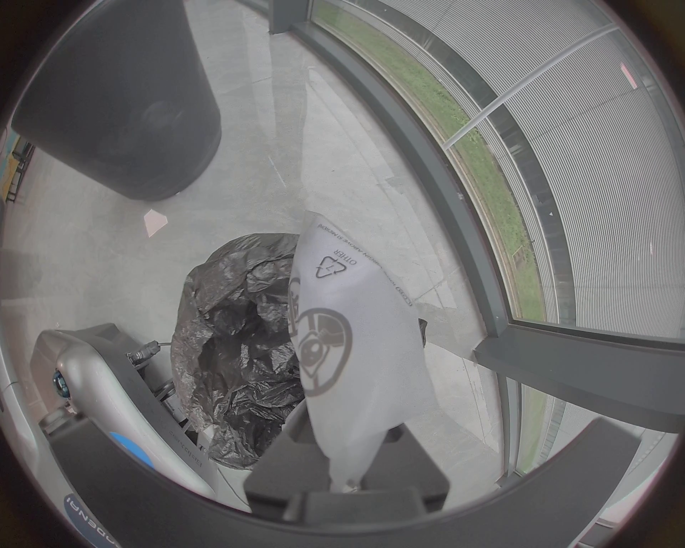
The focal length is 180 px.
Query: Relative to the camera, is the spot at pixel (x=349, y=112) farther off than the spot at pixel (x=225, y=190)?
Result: yep
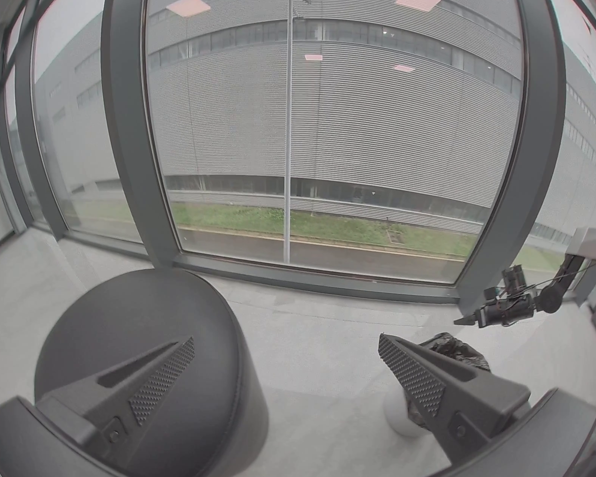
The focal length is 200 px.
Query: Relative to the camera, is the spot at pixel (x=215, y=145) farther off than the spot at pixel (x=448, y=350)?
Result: yep
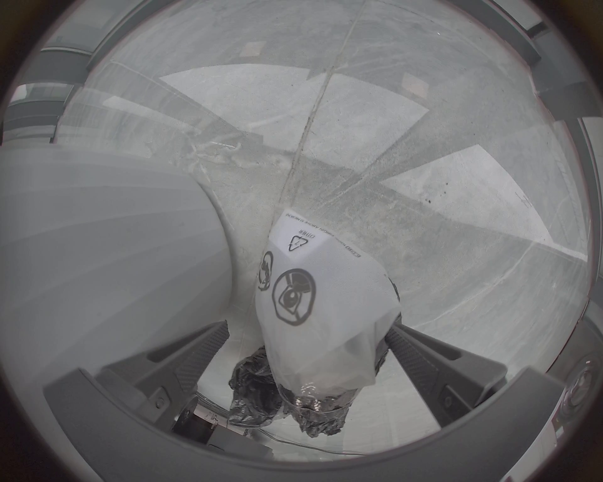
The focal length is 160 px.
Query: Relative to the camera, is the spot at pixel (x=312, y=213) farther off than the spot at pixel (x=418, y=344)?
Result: yep
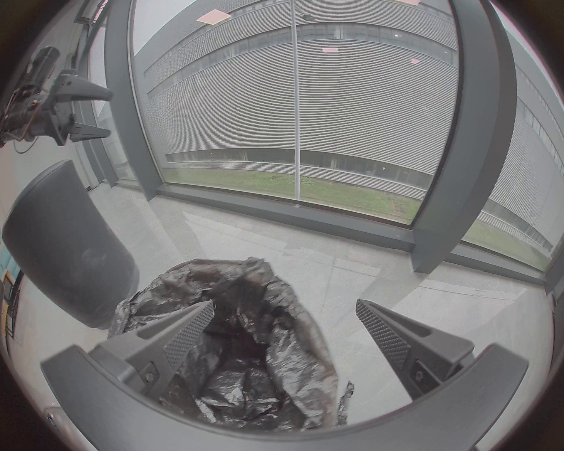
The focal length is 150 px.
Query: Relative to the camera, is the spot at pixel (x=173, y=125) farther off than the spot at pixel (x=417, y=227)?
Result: yep
